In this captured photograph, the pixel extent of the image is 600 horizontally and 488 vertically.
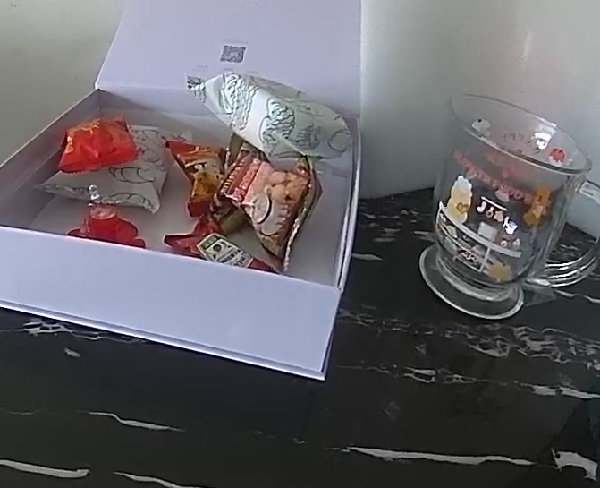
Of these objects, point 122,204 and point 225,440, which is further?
point 122,204

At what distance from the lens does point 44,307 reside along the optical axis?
0.287 meters

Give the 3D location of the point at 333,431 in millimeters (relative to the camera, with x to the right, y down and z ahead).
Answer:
(18, 89, 258)

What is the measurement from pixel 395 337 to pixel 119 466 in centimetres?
17.5

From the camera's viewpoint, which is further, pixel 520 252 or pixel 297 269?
pixel 297 269

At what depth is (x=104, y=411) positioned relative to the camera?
0.245 meters

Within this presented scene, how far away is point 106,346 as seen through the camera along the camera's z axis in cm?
28.1

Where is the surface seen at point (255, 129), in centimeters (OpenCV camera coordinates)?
(-2.6, -7.3, 34.5)

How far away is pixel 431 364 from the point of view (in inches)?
12.07

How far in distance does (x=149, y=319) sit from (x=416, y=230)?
22.5 cm

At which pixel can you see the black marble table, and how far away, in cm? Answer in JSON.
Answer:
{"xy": [248, 470], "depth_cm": 23.3}

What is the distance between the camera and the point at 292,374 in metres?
0.284

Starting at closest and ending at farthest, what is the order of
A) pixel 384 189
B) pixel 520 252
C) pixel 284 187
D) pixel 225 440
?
1. pixel 225 440
2. pixel 520 252
3. pixel 284 187
4. pixel 384 189

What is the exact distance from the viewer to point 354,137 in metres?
0.427

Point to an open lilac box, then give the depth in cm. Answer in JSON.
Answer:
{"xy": [149, 318], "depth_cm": 28.0}

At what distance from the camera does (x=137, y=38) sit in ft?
1.516

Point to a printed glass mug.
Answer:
(498, 210)

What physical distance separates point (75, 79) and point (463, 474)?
68.2 centimetres

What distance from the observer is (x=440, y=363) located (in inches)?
12.12

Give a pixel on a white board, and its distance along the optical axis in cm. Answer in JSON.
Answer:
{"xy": [534, 58], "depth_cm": 41.7}

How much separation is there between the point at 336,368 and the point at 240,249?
9.8 centimetres
